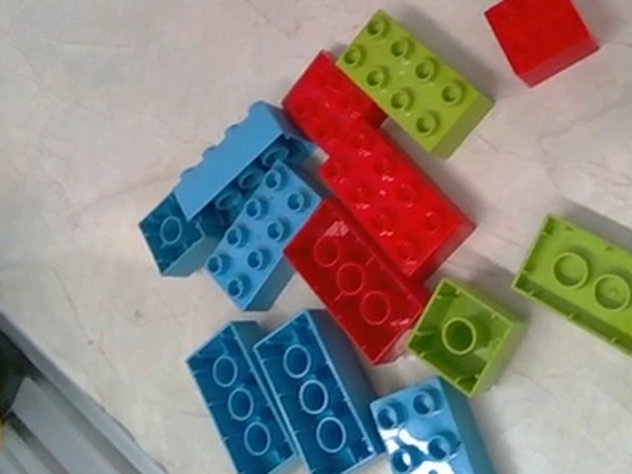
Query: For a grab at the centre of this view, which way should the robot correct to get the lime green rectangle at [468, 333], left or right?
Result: right
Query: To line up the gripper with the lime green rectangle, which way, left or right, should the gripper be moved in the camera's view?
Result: right
